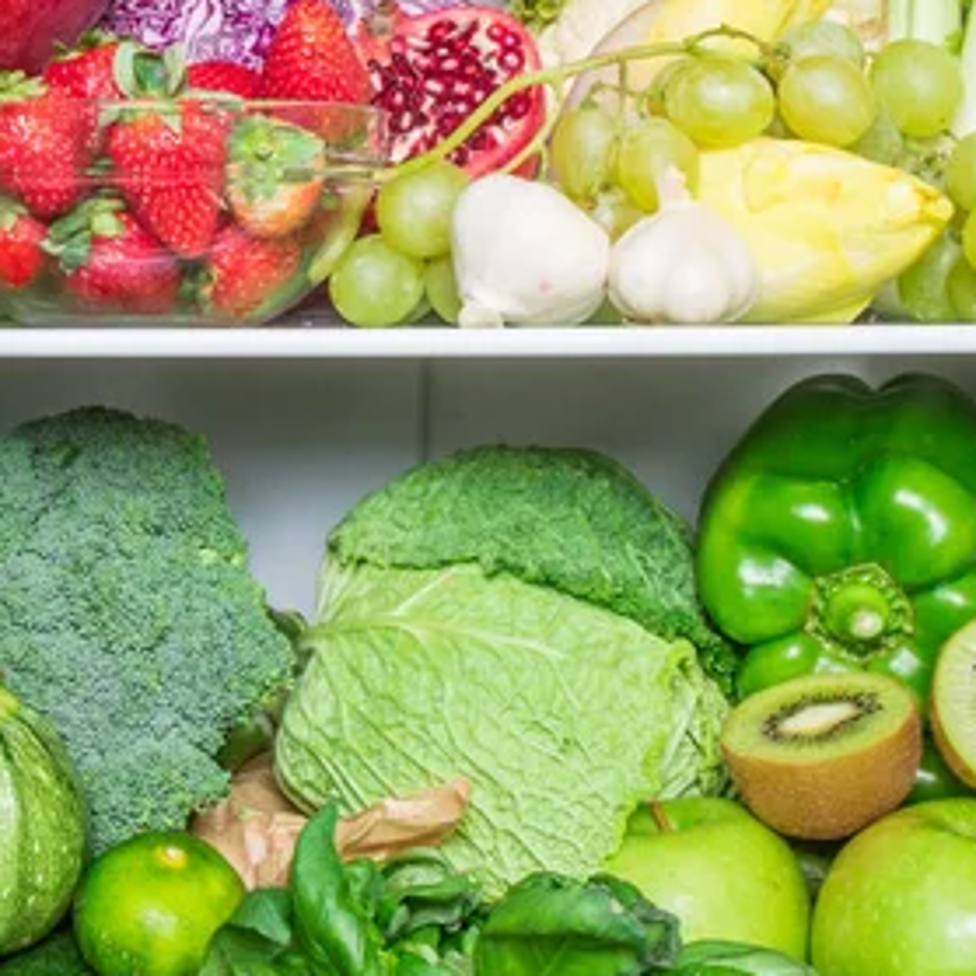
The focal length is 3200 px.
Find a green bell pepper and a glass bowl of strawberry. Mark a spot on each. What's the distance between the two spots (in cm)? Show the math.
Green bell pepper: pixel (855, 529), depth ≈ 98.2 cm
Glass bowl of strawberry: pixel (141, 201), depth ≈ 88.4 cm
Difference in the image plane ≈ 24.1 cm
Depth difference = 98.2 - 88.4 = 9.8 cm
Total distance = √(difference in the image plane² + depth difference²) = √(24.1² + 9.8²) = 26.0 cm
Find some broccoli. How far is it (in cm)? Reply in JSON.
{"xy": [92, 603], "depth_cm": 96.8}
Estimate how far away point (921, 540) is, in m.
0.97
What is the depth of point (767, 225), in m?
0.88
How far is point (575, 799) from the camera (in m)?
0.93
